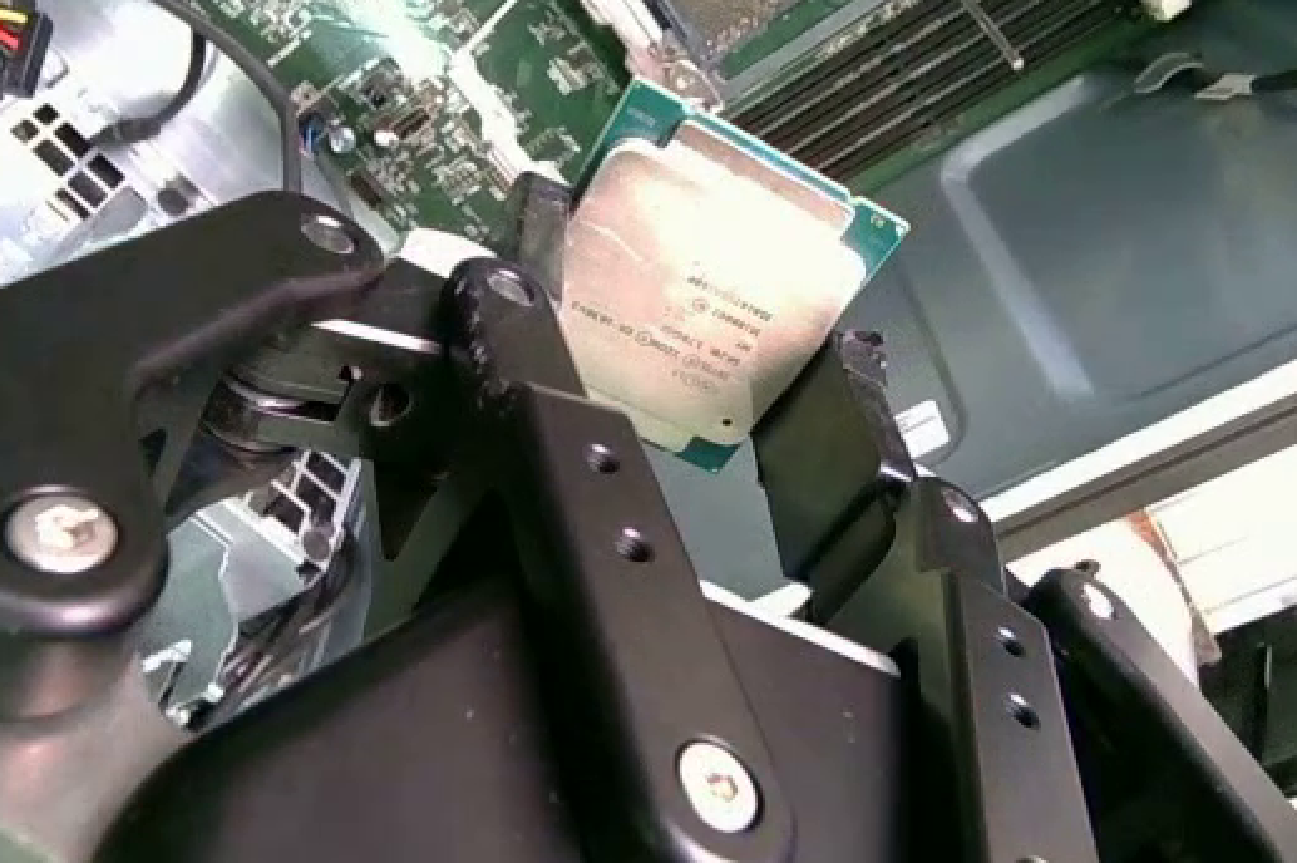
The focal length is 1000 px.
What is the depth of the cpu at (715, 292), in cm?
15.1
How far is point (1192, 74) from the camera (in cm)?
27.0
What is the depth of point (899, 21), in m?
0.29
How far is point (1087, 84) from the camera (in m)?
0.30
